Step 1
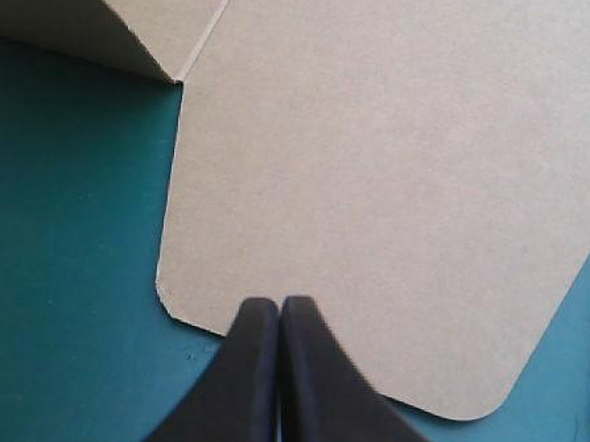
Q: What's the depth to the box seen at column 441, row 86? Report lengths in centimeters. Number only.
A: 28.9
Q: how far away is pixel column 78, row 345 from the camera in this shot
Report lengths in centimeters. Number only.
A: 22.9
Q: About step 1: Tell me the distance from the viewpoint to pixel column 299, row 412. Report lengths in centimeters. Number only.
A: 8.4
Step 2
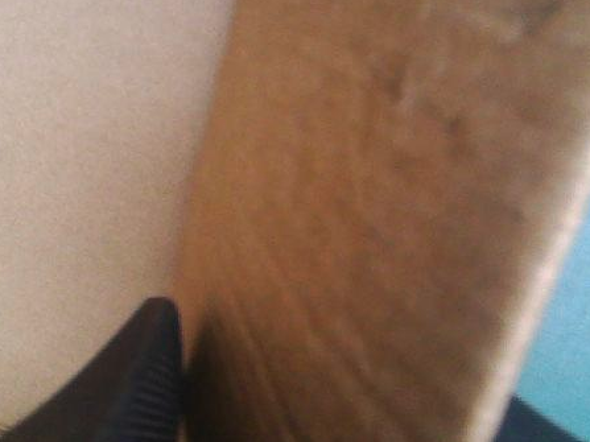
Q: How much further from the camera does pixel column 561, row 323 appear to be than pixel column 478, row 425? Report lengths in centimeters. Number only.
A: 9.3
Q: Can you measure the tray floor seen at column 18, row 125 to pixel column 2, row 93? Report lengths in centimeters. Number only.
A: 0.8
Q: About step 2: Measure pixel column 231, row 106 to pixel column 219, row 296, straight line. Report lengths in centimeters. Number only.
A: 4.1
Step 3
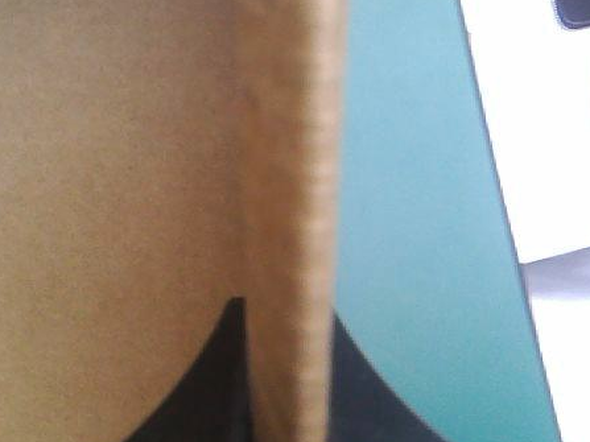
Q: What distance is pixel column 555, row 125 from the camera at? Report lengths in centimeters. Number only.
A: 41.8
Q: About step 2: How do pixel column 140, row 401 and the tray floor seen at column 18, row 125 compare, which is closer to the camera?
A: pixel column 140, row 401
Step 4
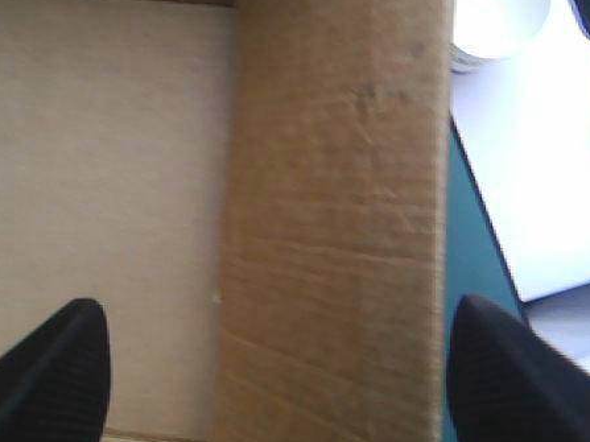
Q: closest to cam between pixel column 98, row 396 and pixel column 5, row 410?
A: pixel column 5, row 410
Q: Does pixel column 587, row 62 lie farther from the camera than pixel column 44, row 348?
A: Yes
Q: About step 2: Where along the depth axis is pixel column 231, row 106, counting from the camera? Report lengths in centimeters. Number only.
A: 14.0
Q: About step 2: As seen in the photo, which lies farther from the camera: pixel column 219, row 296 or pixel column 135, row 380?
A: pixel column 219, row 296
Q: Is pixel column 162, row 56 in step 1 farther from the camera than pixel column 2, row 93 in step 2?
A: Yes
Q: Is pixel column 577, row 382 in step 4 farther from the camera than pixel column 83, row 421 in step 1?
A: No
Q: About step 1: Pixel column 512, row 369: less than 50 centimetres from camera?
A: Yes
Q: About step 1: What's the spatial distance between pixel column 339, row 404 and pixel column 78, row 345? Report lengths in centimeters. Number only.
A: 16.7
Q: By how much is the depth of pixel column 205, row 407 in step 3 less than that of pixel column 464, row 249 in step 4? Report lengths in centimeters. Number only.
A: 17.9
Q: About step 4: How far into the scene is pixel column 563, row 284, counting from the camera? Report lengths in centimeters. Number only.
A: 43.1
